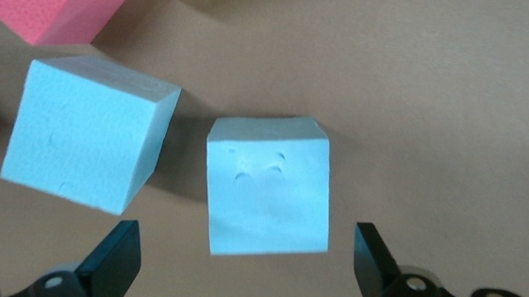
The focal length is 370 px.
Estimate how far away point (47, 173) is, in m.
0.171
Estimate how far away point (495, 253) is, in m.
0.258
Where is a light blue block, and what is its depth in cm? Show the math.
Position in the image: (269, 185)
Opposite edges: (206, 186), (329, 186)
Apparent span = 329 - 206 = 123 px
Real span: about 6.0 cm
Depth = focal length * real span / apparent span = 370 * 6.0 / 123 = 18.0 cm
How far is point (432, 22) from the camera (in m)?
0.229
